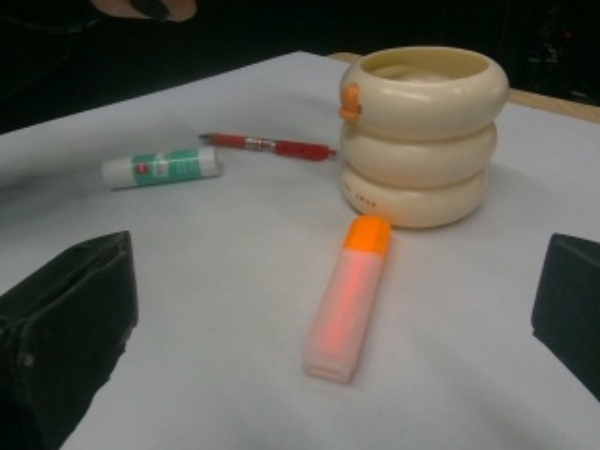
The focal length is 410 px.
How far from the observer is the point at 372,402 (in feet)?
0.60

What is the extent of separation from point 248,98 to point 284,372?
0.40 metres

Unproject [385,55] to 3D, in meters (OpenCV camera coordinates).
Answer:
(0.060, -0.120, 0.287)

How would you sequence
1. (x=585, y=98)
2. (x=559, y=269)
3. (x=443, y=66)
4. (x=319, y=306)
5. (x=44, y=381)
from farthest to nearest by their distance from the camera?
(x=585, y=98)
(x=443, y=66)
(x=319, y=306)
(x=559, y=269)
(x=44, y=381)

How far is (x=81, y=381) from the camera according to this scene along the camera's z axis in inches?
2.69

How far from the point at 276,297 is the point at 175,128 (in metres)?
0.29

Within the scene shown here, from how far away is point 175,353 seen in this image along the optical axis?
0.695 feet

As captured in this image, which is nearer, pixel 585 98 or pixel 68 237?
pixel 68 237

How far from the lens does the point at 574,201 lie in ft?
0.96

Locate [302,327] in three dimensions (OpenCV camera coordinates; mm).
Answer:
(1, 55, 220)

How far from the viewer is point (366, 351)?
20.4cm

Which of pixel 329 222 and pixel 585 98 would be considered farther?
pixel 585 98

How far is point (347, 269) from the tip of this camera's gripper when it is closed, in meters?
0.12

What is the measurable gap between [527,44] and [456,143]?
170.0 centimetres

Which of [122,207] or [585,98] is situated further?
[585,98]

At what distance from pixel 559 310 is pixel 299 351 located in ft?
0.47

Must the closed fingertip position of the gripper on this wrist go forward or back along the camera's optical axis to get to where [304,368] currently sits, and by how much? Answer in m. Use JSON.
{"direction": "forward", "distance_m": 0.080}

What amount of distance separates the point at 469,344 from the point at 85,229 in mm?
277

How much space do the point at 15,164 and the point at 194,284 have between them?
297mm

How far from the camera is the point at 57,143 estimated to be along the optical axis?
451mm

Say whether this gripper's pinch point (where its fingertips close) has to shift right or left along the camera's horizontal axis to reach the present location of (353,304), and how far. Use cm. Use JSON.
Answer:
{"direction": "right", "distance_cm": 2.1}

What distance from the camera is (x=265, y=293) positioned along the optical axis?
0.24 m

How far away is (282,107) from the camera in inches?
18.94

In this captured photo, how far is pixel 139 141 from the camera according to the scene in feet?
1.43

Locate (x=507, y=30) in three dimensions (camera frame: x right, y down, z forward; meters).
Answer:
(0.693, -0.650, 1.367)

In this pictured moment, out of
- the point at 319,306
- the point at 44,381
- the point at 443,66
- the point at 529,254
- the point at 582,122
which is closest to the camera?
the point at 44,381

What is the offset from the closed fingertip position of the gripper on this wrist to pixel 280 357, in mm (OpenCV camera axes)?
(-17, 60, 93)
